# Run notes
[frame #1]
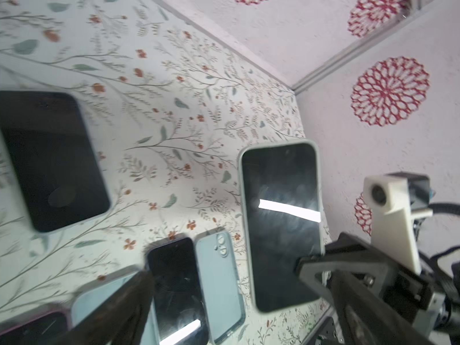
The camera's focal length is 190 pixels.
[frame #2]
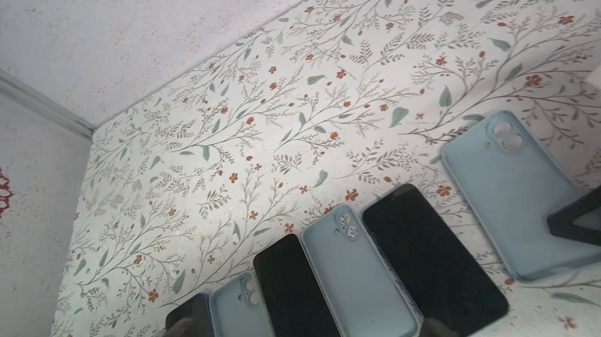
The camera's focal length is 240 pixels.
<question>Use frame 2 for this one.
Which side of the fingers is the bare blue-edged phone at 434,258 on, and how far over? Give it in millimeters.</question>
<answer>right by 134 mm</answer>
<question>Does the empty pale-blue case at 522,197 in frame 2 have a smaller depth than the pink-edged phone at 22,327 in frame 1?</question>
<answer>no</answer>
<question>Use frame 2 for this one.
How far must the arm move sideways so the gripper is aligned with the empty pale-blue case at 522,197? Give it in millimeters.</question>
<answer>right by 220 mm</answer>
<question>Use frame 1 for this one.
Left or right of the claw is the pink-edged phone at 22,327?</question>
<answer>left</answer>
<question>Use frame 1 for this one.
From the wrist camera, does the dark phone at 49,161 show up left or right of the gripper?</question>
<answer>left</answer>
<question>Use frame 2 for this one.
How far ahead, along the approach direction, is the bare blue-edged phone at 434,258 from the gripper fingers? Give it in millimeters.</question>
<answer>131 mm</answer>
